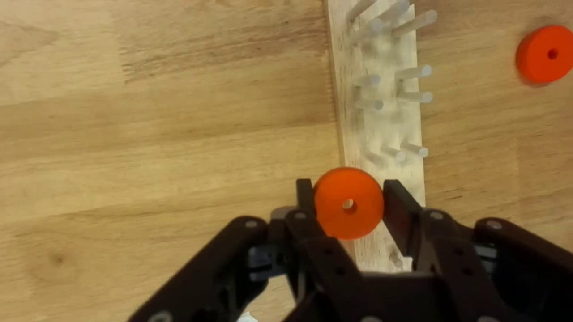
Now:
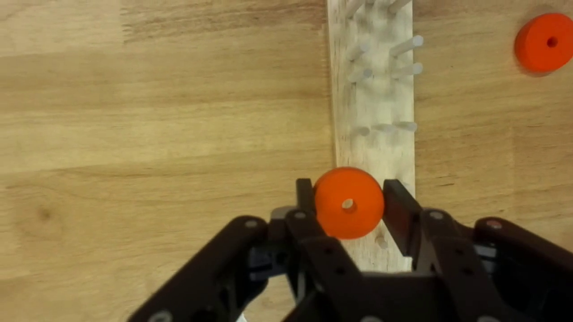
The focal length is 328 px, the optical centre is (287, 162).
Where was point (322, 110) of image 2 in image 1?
[330, 135]
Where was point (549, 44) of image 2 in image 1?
[550, 56]
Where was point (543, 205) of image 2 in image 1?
[548, 209]
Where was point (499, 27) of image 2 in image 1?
[500, 42]
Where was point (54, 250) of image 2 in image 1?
[70, 293]
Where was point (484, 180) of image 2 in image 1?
[490, 191]
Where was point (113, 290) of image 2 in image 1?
out of view
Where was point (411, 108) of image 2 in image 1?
[419, 132]
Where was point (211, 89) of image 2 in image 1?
[217, 123]
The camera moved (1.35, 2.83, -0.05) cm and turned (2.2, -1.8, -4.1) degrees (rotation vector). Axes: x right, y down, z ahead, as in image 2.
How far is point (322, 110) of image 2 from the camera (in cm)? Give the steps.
In image 1: (330, 135)
Lens distortion: small
Corrected for the turn = (330, 135) rotated by (-2.2, 1.8, 4.1) degrees = (342, 151)
Shift in y = 151 - 110 = 41 px
Pixels from centre = 151 - 162 = -11 px
Depth = (focal length * move down - pixels from centre * move ahead) / shift = (328 * 2.83 - (-11) * (-0.05)) / 41 = (928.24 - 0.55) / 41 = 927.69 / 41 = 22.6 cm
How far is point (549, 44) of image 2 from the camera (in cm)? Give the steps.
In image 1: (550, 56)
Lens distortion: small
Corrected for the turn = (550, 56) rotated by (-2.2, 1.8, 4.1) degrees = (571, 87)
Shift in y = 87 - 44 = 43 px
Pixels from centre = 87 - 162 = -75 px
Depth = (focal length * move down - pixels from centre * move ahead) / shift = (328 * 2.83 - (-75) * (-0.05)) / 43 = (928.24 - 3.75) / 43 = 924.49 / 43 = 21.5 cm
